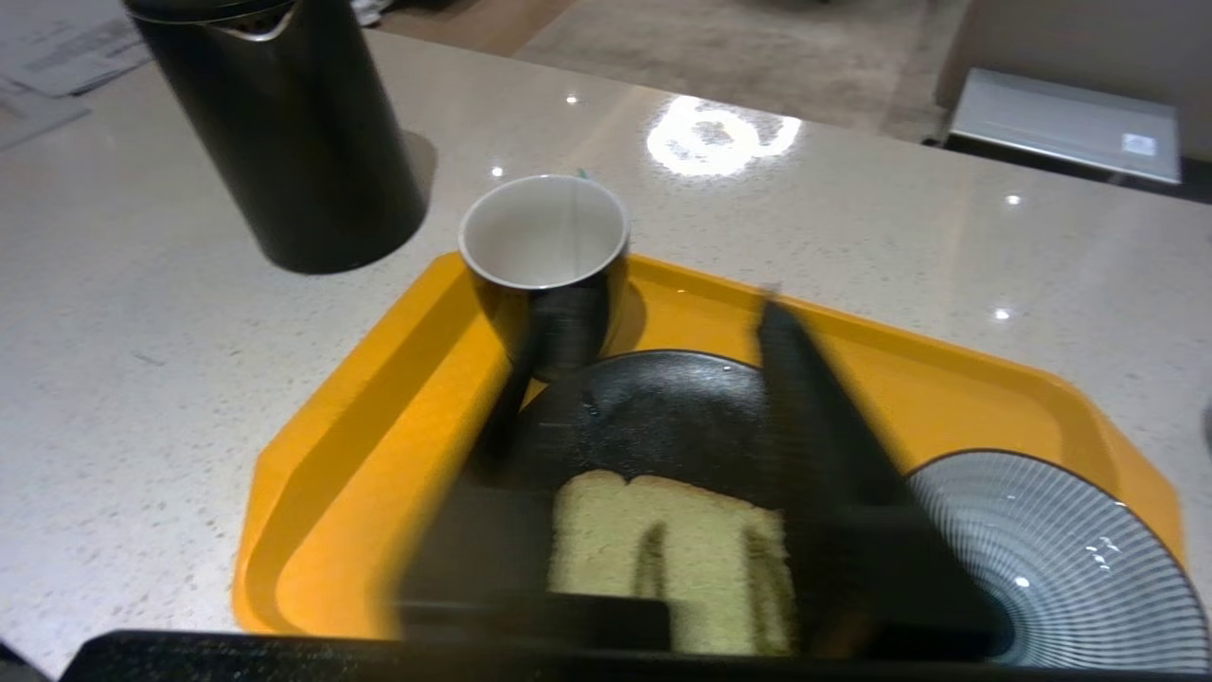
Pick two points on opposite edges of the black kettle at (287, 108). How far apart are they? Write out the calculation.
True size ≈ 12.2 cm
Opposite edges: (208, 154), (373, 60)
Apparent size = √((373 - 208)² + (154 - 60)²) = 190 px
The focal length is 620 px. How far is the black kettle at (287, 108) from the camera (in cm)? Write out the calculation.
Depth = focal length · true size / apparent size = 620 · 12.2 / 190 = 39.8 cm
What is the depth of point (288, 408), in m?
0.378
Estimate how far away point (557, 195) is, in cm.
35.5
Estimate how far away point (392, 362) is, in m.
0.364
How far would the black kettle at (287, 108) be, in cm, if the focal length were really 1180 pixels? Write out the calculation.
Depth = focal length · true size / apparent size = 1180 · 12.2 / 190 = 75.8 cm
